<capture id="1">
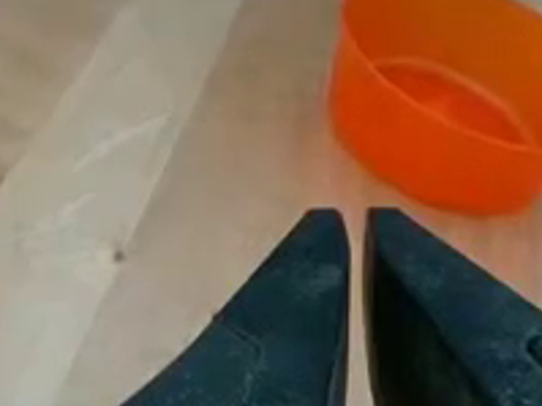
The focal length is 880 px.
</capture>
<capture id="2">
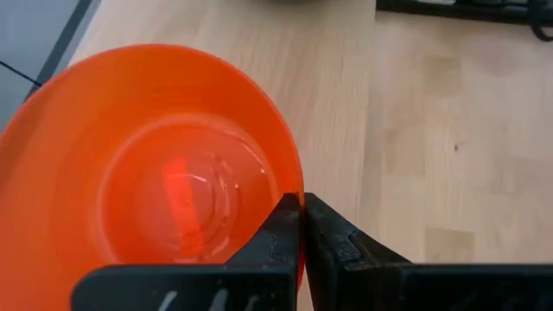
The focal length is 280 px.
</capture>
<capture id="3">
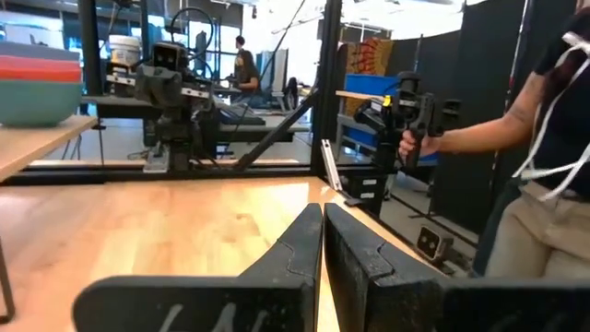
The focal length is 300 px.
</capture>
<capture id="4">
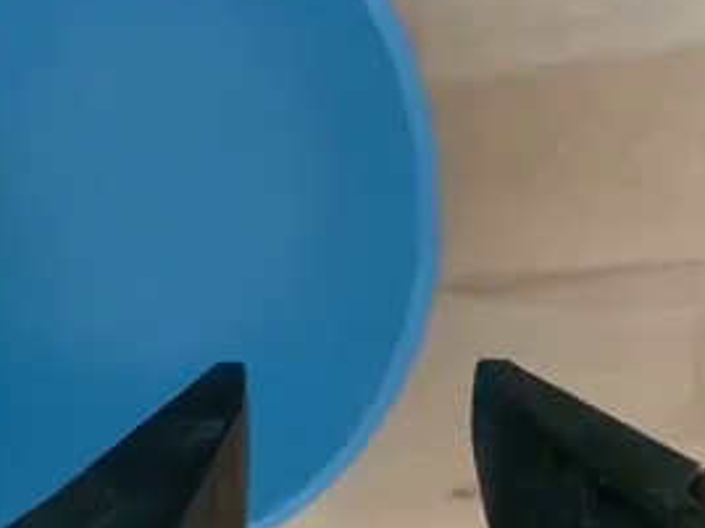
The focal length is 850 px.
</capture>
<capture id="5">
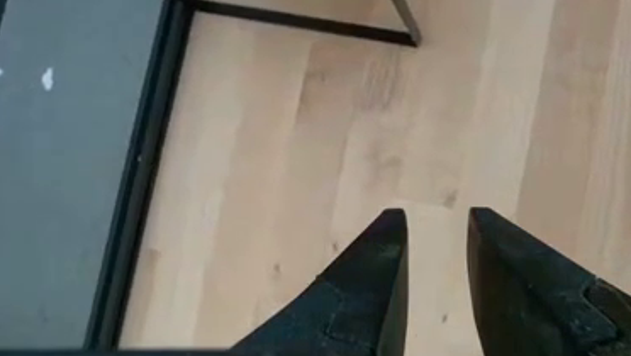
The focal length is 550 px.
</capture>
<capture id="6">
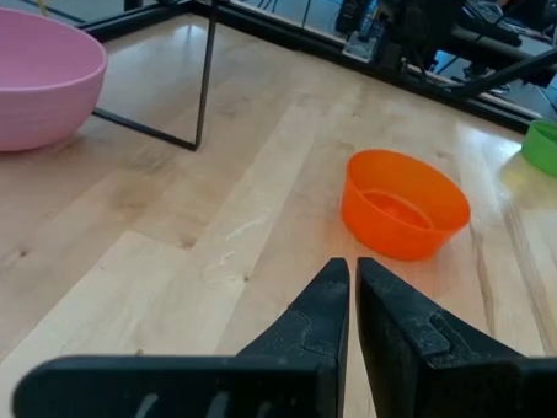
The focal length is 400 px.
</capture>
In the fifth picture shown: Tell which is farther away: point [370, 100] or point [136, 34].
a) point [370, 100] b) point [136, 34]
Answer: b
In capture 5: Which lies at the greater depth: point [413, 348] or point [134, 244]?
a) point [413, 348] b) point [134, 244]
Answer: b
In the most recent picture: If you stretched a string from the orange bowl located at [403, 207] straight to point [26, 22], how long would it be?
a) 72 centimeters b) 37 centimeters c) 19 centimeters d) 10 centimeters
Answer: b
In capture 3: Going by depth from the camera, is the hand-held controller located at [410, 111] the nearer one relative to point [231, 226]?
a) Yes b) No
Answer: b
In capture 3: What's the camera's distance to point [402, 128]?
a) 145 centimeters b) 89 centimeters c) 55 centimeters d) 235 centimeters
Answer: b
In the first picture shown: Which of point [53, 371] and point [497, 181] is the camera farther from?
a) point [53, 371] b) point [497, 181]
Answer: b
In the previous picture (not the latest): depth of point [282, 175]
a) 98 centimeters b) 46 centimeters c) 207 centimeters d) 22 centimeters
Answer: b
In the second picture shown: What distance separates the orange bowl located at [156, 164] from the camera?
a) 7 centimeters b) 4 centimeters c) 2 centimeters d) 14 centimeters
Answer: d
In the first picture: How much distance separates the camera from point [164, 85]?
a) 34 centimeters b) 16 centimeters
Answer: a
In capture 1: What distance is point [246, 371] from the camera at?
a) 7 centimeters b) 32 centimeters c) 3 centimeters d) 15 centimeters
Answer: a
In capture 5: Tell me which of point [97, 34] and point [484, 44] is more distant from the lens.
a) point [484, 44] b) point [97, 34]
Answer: b
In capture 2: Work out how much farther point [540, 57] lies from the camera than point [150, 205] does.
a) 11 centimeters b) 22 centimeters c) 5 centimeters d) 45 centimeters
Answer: b
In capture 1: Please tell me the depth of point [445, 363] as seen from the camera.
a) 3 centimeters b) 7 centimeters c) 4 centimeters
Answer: b
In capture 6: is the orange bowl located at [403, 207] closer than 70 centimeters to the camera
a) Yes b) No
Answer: a
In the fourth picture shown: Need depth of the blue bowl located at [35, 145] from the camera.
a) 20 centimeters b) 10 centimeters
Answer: a
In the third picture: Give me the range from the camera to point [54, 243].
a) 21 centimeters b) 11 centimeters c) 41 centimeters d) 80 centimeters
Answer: c
